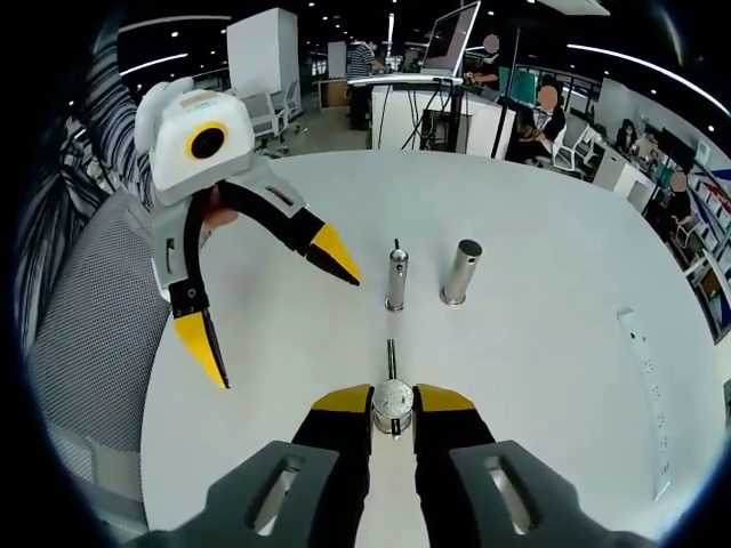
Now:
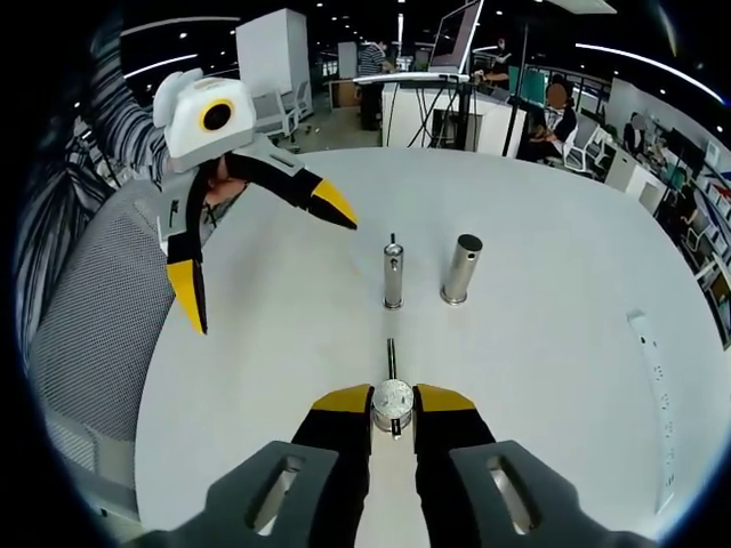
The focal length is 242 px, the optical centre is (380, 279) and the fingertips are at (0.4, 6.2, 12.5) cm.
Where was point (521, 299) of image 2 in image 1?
[516, 300]
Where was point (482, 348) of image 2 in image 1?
[481, 347]
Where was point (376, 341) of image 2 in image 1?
[377, 342]
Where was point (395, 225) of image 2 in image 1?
[394, 229]
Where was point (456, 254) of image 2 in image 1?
[457, 258]
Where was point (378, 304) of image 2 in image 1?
[381, 306]
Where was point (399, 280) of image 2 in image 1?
[402, 283]
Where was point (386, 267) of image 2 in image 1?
[391, 272]
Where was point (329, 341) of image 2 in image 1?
[330, 344]
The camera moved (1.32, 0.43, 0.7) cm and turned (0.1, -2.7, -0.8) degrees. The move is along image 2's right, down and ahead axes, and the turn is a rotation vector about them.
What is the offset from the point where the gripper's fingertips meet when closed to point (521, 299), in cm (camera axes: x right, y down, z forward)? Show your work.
Match in image 1: (516, 300)
Lens distortion: large, but it has little effect on this depth
Corrected for the turn = (516, 300) rotated by (-0.1, 2.7, 0.8) degrees = (531, 303)
Disparity in x = 531 - 521 = 10 px
Pixels from centre = 531 - 380 = 151 px
Depth = (focal length * move right - pixels from centre * move ahead) / disparity = (242 * 1.32 - 151 * 0.7) / 10 = (319.44 - 105.7) / 10 = 213.74 / 10 = 21.4 cm
Right of the camera ~ 14.3 cm
Down from the camera ~ 2.1 cm
From the fingertips = (right, down, depth) - fingertips = (14.3, 2.1, 21.4) - (0.4, 6.2, 12.5) = (13.9, -4.1, 8.9) cm
Would closing now pinch that exact spot? no
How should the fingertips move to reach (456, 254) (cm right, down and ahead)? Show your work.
Match in image 1: (457, 258)
Lens distortion: small
Corrected for the turn = (457, 258) rotated by (-0.1, 2.7, 0.8) degrees = (470, 259)
Disparity in x = 470 - 456 = 14 px
Pixels from centre = 470 - 380 = 90 px
Depth = (focal length * move right - pixels from centre * move ahead) / disparity = (242 * 1.32 - 90 * 0.7) / 14 = (319.44 - 63) / 14 = 256.44 / 14 = 18.3 cm
Right of the camera ~ 6.0 cm
Down from the camera ~ -2.0 cm
From the fingertips = (right, down, depth) - fingertips = (6.0, -2.0, 18.3) - (0.4, 6.2, 12.5) = (5.6, -8.2, 5.8) cm
Would closing now pinch that exact spot? no
